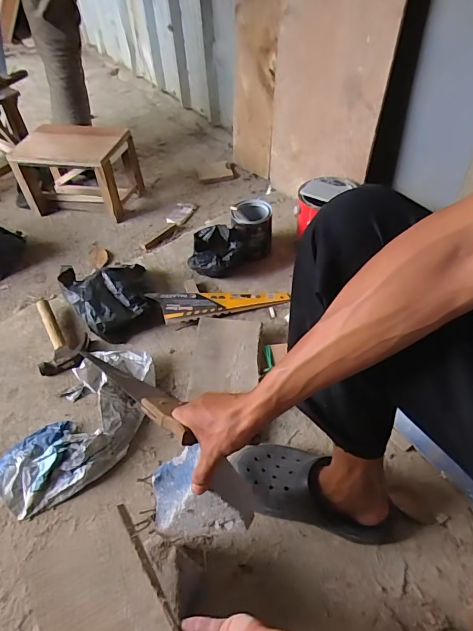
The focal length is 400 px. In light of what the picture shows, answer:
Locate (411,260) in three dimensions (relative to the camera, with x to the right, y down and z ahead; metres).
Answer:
(0.140, -0.043, 0.327)

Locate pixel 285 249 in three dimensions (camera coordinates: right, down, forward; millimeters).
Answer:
(136, -179, 1125)

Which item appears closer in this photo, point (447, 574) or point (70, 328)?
point (447, 574)

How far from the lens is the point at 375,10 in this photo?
86.8 cm

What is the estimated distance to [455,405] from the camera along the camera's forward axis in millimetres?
405

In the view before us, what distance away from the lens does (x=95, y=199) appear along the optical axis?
1.394m

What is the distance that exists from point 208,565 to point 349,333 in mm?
493

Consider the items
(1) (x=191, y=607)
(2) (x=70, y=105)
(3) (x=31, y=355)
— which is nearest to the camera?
(1) (x=191, y=607)

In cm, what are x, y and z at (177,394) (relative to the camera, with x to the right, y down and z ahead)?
(-12.7, 17.0, 85.5)

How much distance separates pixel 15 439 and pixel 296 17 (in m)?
1.150

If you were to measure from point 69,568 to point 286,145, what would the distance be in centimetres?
117.7

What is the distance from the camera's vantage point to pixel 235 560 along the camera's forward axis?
63.2cm

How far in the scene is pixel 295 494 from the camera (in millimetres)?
621

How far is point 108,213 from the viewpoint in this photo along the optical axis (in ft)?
4.463

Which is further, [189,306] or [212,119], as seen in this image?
[212,119]

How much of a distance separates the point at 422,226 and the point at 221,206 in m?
1.115

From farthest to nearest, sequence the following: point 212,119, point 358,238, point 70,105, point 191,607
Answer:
point 212,119 > point 70,105 > point 191,607 > point 358,238

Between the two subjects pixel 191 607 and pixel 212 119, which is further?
pixel 212 119

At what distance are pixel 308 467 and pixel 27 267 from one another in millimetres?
1004

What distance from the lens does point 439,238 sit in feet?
1.037

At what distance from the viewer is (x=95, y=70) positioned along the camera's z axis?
2.212 meters

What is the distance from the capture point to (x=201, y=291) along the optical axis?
1021 mm

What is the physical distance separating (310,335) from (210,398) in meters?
0.149
